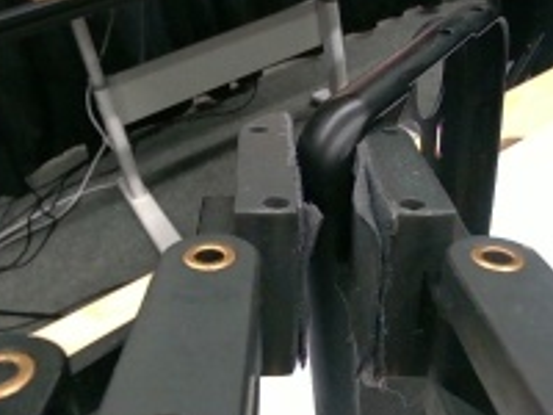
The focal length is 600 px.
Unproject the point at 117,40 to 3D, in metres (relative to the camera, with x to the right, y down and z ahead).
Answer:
(-0.505, -0.533, 1.894)

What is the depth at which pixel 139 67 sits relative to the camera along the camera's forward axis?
1.72m

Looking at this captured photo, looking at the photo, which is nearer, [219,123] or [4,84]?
[4,84]

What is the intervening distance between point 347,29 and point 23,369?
2521 millimetres

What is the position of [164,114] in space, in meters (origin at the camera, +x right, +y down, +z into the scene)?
(-0.406, -0.338, 2.176)

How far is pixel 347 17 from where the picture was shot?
7.953 ft

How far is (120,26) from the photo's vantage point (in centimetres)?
188.0

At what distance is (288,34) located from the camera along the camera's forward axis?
1883 mm

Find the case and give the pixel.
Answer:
(402, 67)

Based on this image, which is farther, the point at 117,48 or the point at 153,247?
the point at 117,48

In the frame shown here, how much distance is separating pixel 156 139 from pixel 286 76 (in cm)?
56.8

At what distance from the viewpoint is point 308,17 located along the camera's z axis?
188.3 cm

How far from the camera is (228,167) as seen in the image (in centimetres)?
190.3

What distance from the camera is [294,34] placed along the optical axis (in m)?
1.89

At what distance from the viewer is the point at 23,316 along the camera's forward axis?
1.50 metres

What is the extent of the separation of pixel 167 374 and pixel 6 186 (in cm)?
214.4

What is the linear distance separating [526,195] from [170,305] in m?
0.46

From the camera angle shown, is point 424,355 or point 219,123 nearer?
point 424,355
